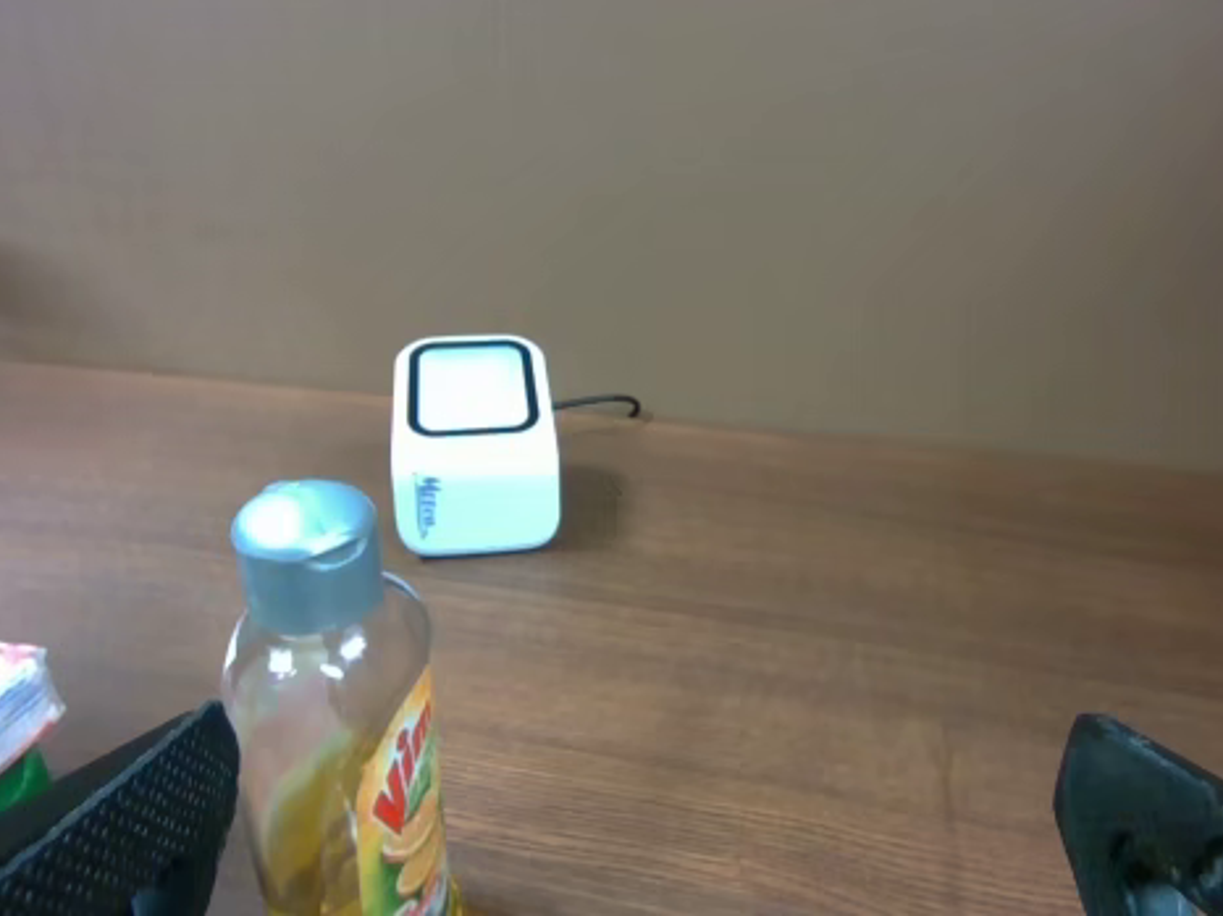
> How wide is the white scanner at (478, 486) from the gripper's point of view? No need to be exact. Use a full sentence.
In reality, the white scanner at (478, 486) is 9cm wide.
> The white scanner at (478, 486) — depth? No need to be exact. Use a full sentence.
Along the camera's viewing axis, the white scanner at (478, 486) is 46cm out.
